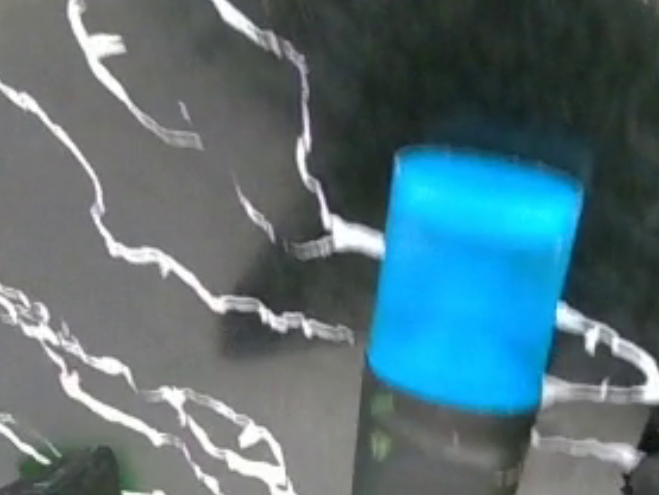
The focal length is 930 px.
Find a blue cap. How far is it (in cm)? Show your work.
Pixel: (484, 222)
Edges: (445, 403), (494, 156)
Apparent size = √((494 - 445)² + (403 - 156)²) = 252 px
Actual size ≈ 3.6 cm
Distance from the camera = focal length · actual size / apparent size = 930 · 3.6 / 252 = 13.3 cm
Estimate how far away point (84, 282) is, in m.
0.165
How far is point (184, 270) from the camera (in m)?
0.158
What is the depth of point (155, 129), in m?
0.147
